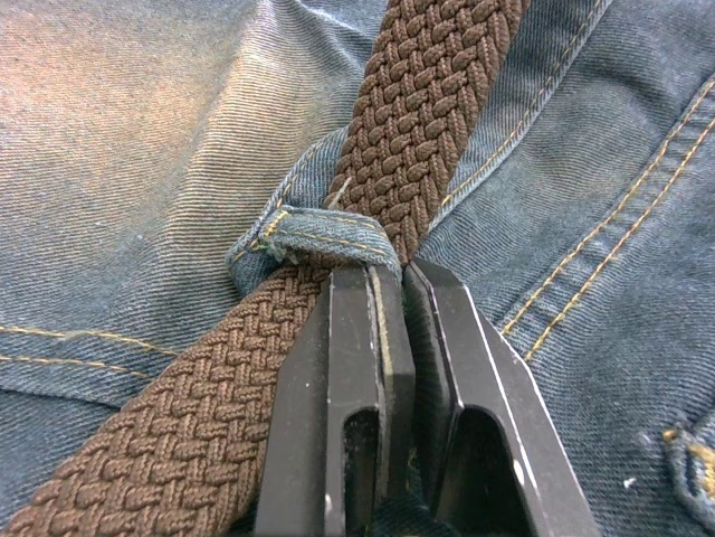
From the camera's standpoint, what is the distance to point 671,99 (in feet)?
0.424

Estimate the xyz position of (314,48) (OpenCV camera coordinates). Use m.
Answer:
(-0.013, -0.071, 0.142)

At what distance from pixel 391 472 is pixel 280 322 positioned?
0.113 ft

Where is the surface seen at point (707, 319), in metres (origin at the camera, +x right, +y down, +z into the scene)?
(0.075, 0.011, 0.091)

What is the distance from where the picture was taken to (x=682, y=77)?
13.2cm

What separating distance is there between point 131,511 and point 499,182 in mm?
106

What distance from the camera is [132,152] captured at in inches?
4.81

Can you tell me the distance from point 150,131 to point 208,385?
0.283ft

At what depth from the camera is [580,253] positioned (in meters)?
0.105

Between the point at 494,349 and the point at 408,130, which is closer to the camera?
the point at 494,349

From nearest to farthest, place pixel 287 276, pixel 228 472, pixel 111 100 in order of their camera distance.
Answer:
pixel 228 472, pixel 287 276, pixel 111 100

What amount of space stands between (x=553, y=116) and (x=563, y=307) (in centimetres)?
6.2

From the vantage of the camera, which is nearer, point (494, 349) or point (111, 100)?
point (494, 349)

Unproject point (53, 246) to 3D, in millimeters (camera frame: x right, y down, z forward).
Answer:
(-73, -5, 105)

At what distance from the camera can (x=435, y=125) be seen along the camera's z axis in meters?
0.096

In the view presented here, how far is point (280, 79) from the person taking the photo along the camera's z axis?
13.6cm

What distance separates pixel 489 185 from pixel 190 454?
0.093 metres

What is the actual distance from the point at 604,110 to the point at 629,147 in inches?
0.53

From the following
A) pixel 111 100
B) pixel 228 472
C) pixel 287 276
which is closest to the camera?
pixel 228 472

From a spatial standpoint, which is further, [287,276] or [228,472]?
[287,276]

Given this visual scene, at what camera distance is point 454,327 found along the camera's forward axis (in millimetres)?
69

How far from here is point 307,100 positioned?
5.26 inches

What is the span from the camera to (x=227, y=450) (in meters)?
0.067
